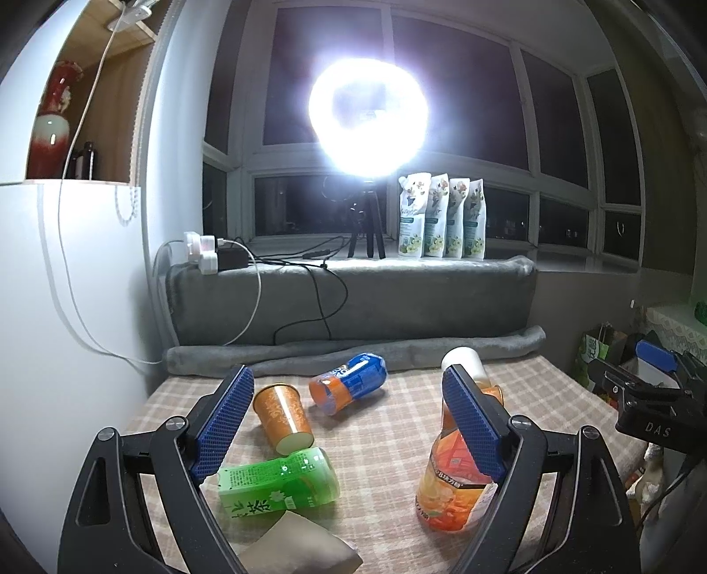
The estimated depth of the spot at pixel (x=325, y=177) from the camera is 1194 millimeters.
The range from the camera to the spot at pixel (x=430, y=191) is 690 millimeters.
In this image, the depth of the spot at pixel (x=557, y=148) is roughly 1160 millimeters.
